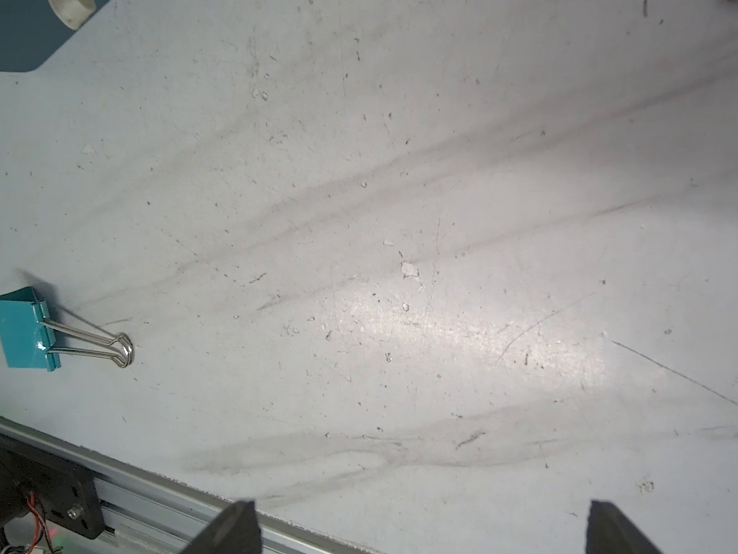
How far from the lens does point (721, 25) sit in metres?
0.124

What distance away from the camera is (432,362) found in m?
0.208

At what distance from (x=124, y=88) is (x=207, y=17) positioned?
0.219ft

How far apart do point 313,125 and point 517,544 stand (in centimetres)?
22.9

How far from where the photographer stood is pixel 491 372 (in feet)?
0.639

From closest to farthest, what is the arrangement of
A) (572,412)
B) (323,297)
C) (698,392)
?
(698,392) → (572,412) → (323,297)

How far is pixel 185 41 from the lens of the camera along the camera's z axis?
217 millimetres

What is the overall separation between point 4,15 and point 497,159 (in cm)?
23.2

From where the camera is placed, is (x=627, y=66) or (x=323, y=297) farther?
(x=323, y=297)

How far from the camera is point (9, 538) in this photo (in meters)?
0.471

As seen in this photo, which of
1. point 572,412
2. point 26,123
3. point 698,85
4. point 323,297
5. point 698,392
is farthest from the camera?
point 26,123

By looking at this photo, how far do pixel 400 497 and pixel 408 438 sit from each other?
41 millimetres

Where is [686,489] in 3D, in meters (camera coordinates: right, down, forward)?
(0.143, 0.090, 0.169)

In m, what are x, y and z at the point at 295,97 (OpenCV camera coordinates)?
(-0.032, -0.076, 0.200)

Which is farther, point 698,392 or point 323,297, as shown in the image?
point 323,297

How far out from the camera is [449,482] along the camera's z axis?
0.225 m

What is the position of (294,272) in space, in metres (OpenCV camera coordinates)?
(-0.038, -0.002, 0.229)

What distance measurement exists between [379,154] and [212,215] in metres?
0.105

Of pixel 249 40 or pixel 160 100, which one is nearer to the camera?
pixel 249 40

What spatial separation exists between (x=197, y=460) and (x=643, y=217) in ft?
1.033

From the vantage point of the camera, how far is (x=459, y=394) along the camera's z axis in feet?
0.675

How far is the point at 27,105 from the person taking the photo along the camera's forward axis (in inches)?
10.97

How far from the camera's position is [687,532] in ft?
0.571
